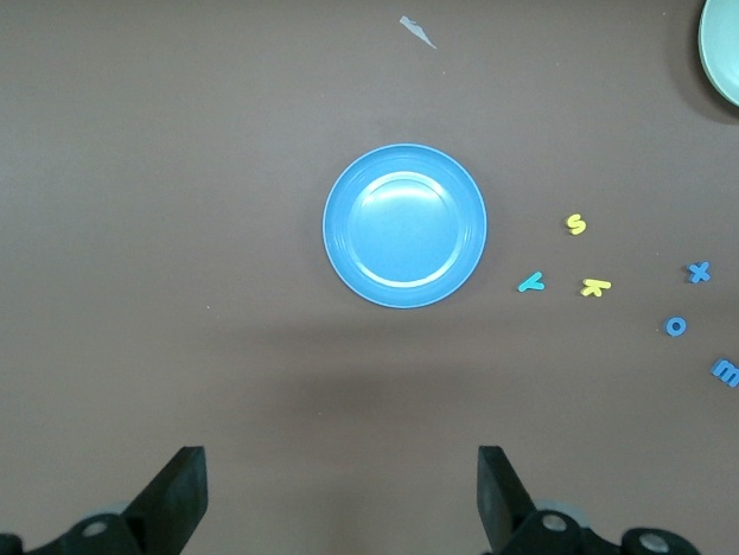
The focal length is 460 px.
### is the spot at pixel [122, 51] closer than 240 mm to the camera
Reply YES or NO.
NO

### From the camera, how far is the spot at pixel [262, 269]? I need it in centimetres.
59.0

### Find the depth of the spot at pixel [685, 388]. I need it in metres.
0.602

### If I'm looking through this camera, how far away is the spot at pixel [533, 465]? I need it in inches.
24.3

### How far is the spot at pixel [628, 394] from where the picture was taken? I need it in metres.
0.604

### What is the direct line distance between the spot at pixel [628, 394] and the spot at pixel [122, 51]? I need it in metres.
0.777

